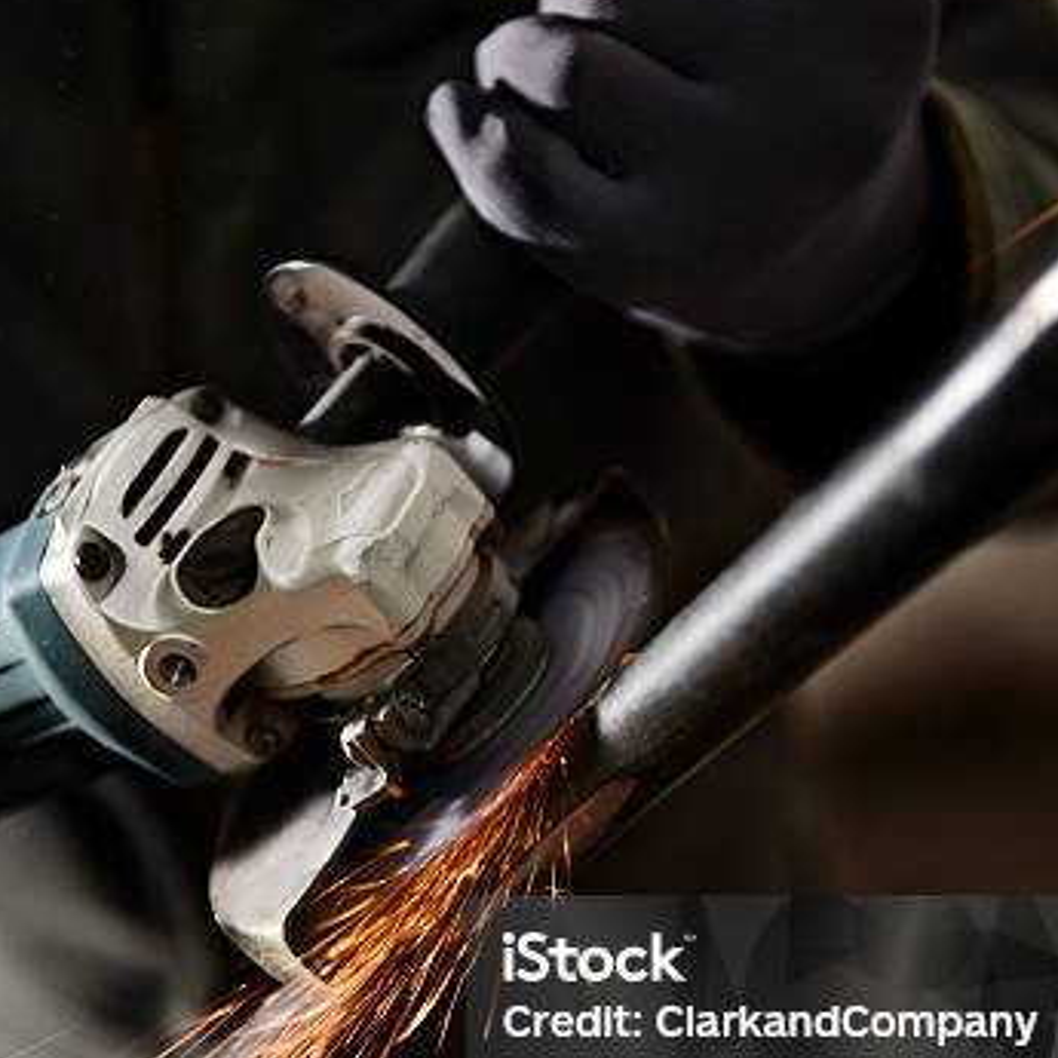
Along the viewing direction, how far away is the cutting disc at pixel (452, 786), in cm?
approx. 67.4 cm
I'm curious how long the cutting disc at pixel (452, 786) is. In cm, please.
approx. 12.5 cm
